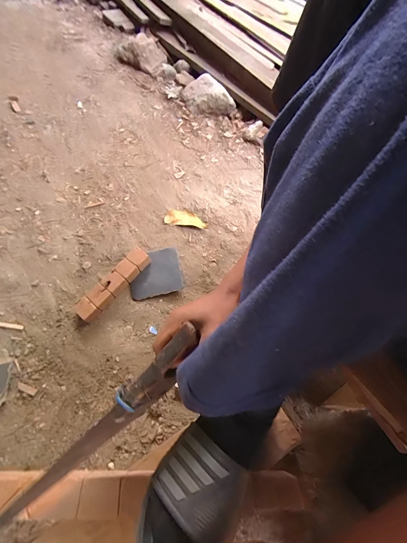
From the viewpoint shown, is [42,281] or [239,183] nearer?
[42,281]

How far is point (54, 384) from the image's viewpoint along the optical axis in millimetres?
501

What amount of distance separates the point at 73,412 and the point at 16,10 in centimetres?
168.4

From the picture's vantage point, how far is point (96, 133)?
2.686ft

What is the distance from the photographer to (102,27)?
1069 mm

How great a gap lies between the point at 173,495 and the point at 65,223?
1.997 feet

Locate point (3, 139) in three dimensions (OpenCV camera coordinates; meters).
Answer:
(-0.589, -0.390, 0.793)

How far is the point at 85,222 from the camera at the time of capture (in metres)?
0.68

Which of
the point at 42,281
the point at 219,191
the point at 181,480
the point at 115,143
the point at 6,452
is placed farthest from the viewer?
the point at 115,143

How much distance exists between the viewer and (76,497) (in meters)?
0.33

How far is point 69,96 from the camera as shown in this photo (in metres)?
0.89

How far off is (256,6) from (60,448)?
1.71m

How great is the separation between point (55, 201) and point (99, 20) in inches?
35.76

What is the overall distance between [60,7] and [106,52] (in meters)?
0.35

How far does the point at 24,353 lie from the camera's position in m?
0.52

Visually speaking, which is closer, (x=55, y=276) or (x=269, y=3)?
(x=55, y=276)

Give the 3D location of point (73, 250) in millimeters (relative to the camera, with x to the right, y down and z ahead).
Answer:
(-306, -49, 635)

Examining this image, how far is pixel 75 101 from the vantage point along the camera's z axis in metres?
0.88

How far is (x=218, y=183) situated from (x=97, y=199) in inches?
12.79

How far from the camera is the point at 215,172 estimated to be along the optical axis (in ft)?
2.51

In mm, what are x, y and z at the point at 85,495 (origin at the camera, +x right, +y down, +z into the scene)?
(-147, 278, 335)

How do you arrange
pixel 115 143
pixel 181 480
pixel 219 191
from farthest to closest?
pixel 115 143 > pixel 219 191 > pixel 181 480

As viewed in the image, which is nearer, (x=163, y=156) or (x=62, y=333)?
(x=62, y=333)
